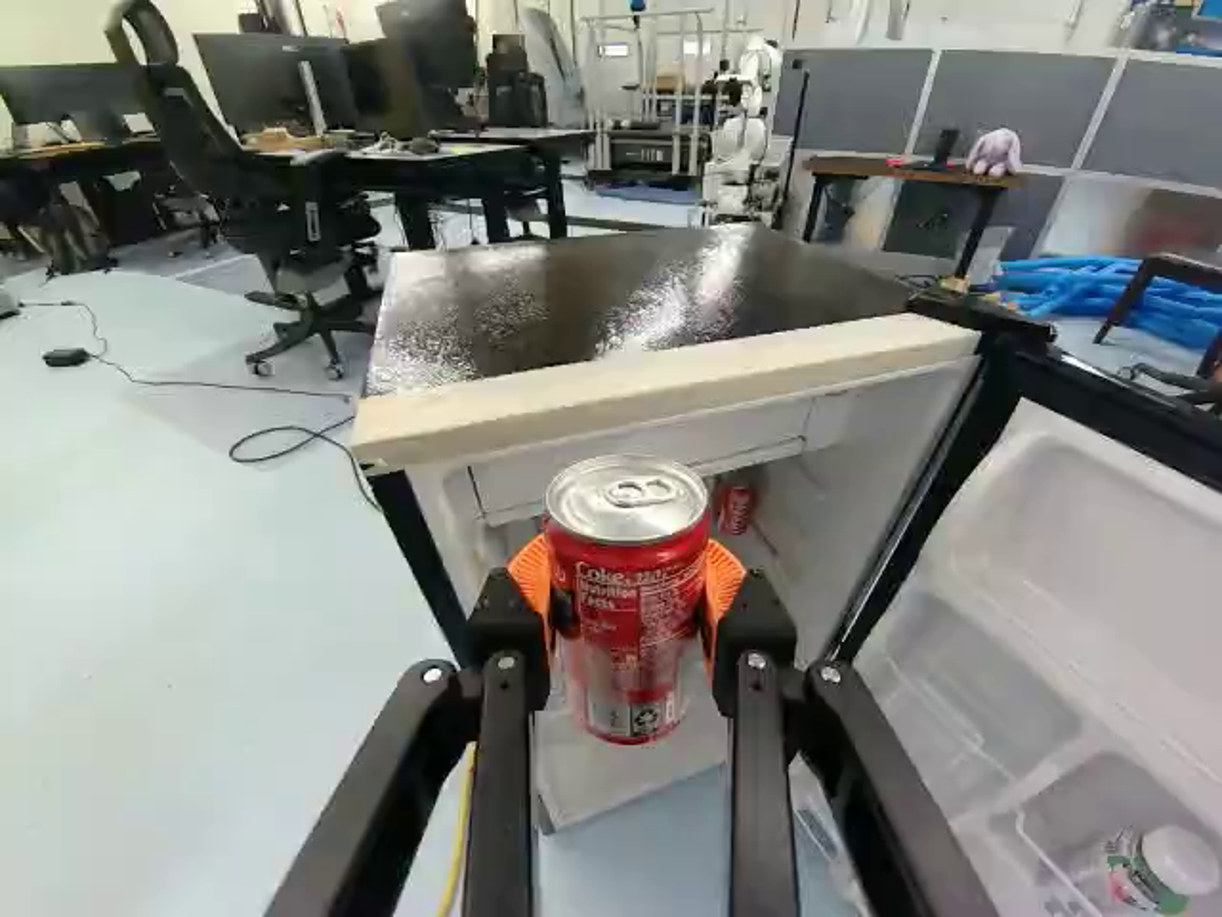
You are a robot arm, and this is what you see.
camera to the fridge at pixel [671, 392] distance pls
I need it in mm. 277
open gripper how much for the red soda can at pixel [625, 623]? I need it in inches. 2
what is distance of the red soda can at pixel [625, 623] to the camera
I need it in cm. 15
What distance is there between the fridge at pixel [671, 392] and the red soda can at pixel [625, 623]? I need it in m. 0.16
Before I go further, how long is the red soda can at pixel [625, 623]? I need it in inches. 4
